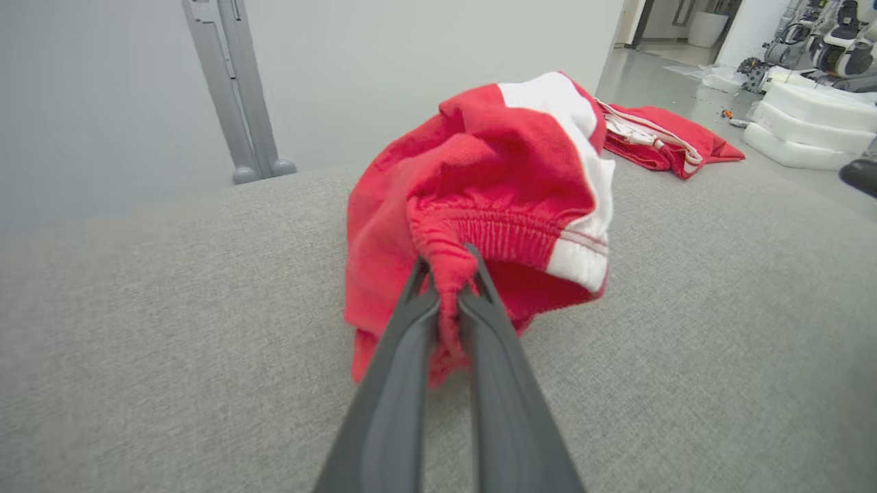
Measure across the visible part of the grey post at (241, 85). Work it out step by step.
Physical span ≈ 7.8 cm
Endpoints: (210, 94), (260, 80)
Span in pixels = √((260 - 210)² + (94 - 80)²) = 52 px
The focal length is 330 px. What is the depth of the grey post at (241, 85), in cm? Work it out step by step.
Distance = focal length × physical span / span in pixels = 330 × 7.8 / 52 = 49.5 cm
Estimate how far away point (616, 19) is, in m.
0.900
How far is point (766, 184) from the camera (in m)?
0.388
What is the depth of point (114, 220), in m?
0.257
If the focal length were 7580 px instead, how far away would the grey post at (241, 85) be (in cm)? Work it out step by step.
Distance = focal length × physical span / span in pixels = 7580 × 7.8 / 52 = 1137.0 cm
